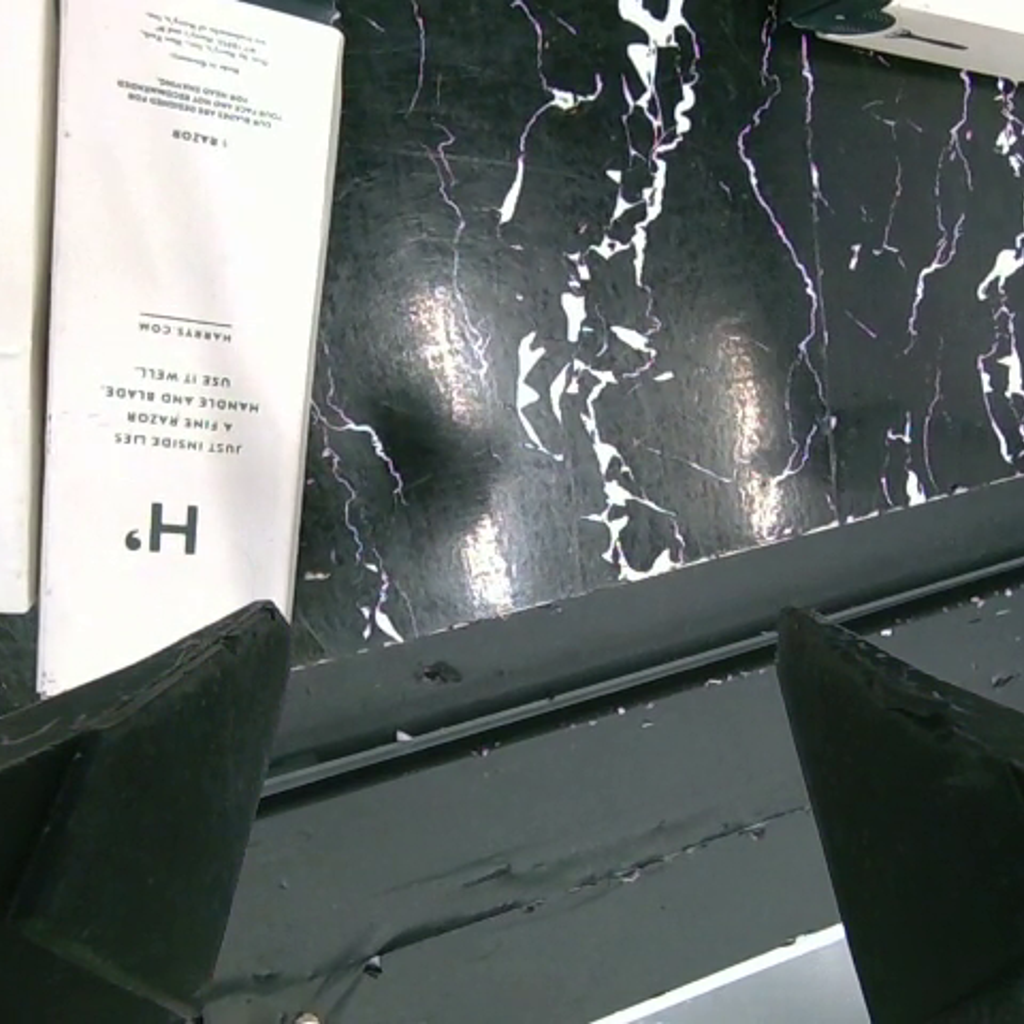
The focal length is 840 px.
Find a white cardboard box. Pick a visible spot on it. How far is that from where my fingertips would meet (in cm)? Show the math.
Where the fingertips would meet: at (538, 628), depth ≈ 14.9 cm
White cardboard box: at (197, 105), depth ≈ 18.1 cm
Ahead = object depth − fingertip depth = 18.1 − 14.9 = 3.2 cm
Right of the fingertips ≈ -7.6 cm
Down from the fingertips ≈ -11.1 cm
Straight-line distance = √(ahead² + right² + down²) = √(3.2² + (-7.6)² + (-11.1)²) = 13.8 cm
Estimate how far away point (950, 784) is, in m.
0.089
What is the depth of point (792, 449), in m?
0.282
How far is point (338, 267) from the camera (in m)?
0.229
